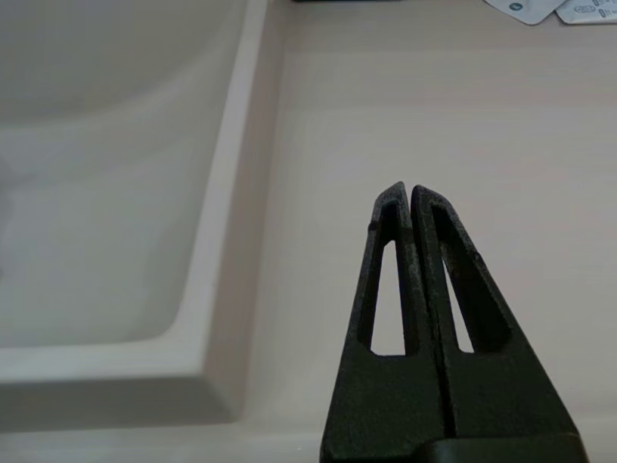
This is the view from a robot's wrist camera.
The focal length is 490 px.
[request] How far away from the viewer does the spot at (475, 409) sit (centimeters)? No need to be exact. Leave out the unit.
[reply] 7
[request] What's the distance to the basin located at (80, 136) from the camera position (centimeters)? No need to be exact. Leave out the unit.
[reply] 47
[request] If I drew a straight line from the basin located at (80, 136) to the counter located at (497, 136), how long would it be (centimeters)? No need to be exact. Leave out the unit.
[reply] 37
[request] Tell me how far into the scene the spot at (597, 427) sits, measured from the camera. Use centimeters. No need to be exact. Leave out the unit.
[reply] 22
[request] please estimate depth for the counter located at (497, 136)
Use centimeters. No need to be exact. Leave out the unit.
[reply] 34
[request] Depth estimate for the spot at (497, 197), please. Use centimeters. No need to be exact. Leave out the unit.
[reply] 31
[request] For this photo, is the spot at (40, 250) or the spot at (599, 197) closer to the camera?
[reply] spot at (599, 197)
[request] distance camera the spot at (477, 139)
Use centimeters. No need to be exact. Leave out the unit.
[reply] 34
